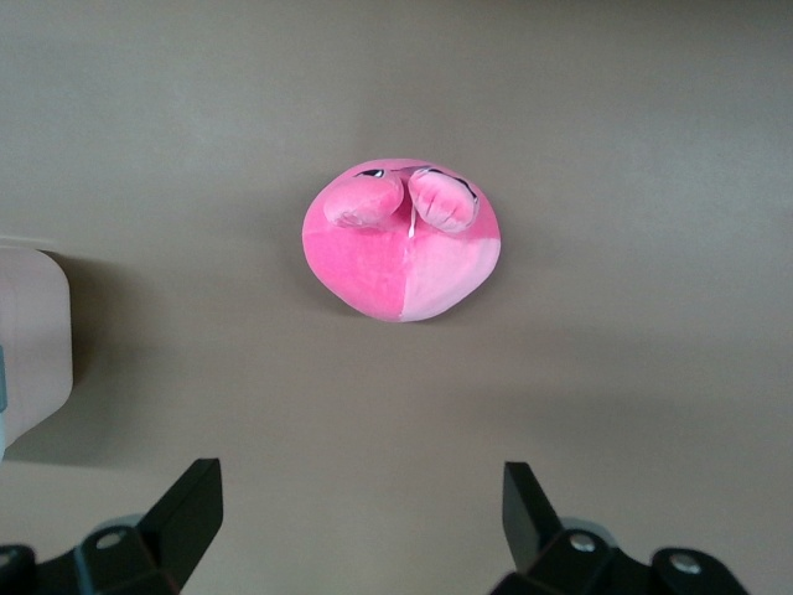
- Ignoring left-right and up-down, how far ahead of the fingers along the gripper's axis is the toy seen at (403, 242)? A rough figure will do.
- 9 inches
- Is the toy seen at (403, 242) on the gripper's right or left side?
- Right
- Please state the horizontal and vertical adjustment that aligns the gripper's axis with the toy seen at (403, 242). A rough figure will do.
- 1 inch to the right, 3 inches up
